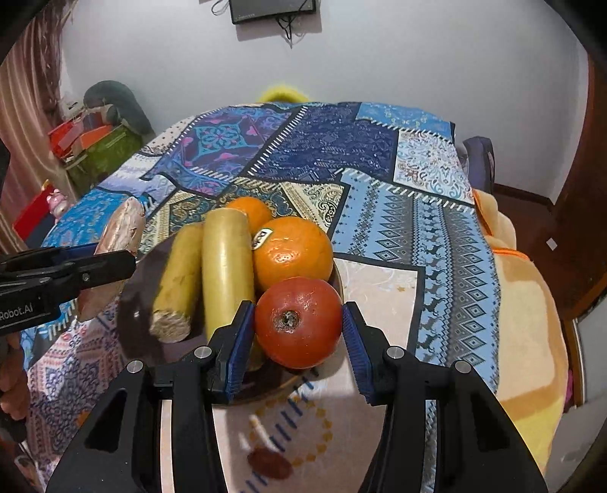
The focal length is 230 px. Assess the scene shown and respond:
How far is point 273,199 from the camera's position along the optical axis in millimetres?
288

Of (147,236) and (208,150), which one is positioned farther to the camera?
(208,150)

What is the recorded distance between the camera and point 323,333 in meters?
0.104

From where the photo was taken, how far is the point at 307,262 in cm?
15.8

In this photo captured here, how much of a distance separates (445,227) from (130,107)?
5.336 feet

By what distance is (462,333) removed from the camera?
143 mm

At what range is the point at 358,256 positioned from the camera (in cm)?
21.3

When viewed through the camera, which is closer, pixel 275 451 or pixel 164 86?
pixel 275 451

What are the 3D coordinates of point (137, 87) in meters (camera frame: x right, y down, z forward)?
(-1.001, -1.035, 0.940)

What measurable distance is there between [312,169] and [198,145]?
217 mm

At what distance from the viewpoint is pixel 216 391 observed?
62 millimetres

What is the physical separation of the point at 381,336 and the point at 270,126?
42.6 centimetres

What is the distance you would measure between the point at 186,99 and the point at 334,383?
1477 millimetres

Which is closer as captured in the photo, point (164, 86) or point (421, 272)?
point (421, 272)

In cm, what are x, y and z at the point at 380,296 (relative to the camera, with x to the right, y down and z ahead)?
(6.8, 3.6, 17.9)

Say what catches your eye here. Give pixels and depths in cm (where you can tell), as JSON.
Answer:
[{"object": "red tomato", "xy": [300, 322], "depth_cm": 10.3}, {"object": "dark round plate", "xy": [133, 315], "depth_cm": 16.0}, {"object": "patchwork cloth", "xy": [398, 212], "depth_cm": 24.9}, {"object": "small dark red fruit", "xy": [269, 465]}]

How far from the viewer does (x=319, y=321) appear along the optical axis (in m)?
0.105

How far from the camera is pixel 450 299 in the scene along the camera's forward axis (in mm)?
162
